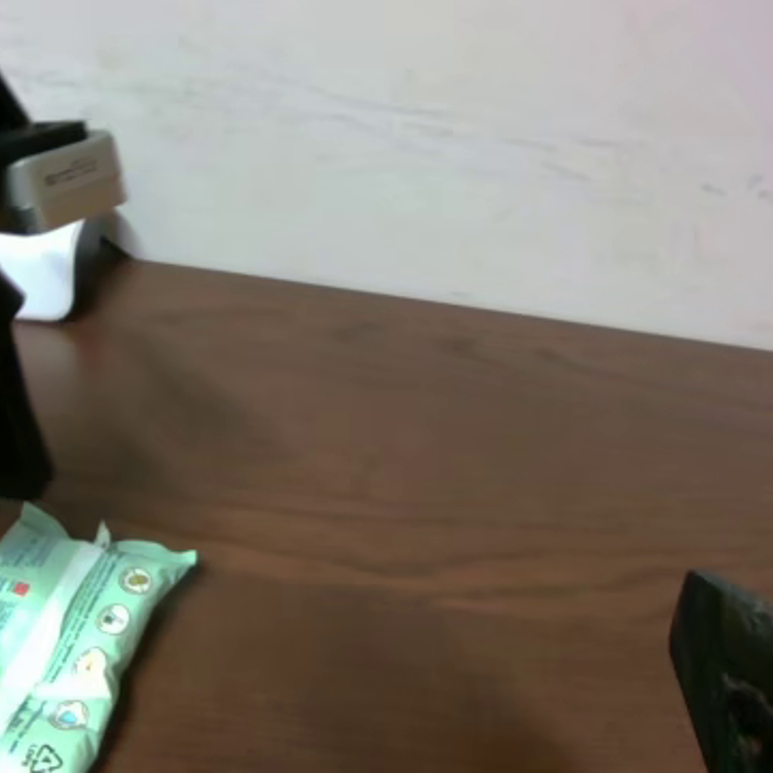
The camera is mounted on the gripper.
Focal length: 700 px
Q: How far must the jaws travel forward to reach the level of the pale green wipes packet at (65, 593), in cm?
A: 13.4
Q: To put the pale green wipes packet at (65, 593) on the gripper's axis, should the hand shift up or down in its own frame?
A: down
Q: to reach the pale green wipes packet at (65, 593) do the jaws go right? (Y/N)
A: N
